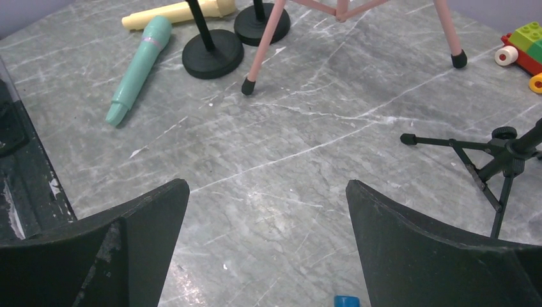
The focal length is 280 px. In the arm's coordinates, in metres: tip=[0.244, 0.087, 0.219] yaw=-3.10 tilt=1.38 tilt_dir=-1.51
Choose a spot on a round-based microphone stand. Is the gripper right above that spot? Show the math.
Round-based microphone stand: pixel (213, 52)
Going straight down, the gripper lands at: (291, 254)
Offset right in the image ≈ -0.128 m
Offset up in the image ≈ 0.342 m
Image right, in the arm's axes = (cos(yaw), sin(yaw)) = (cos(-3.10), sin(-3.10)) = (-0.999, -0.042)
Image up, in the arm's axes = (-sin(yaw), cos(yaw)) = (0.042, -0.999)
Move = offset right * image right + offset up * image up = -0.128 * (-0.999, -0.042) + 0.342 * (0.042, -0.999) = (0.142, -0.336) m
New position = tip + move = (0.244, 0.087) + (0.142, -0.336) = (0.386, -0.249) m
Length of the move = sqrt(0.142^2 + (-0.336)^2) = 0.365 m
Lined up (within 0.02 m)? 0.365 >= 0.02, so no
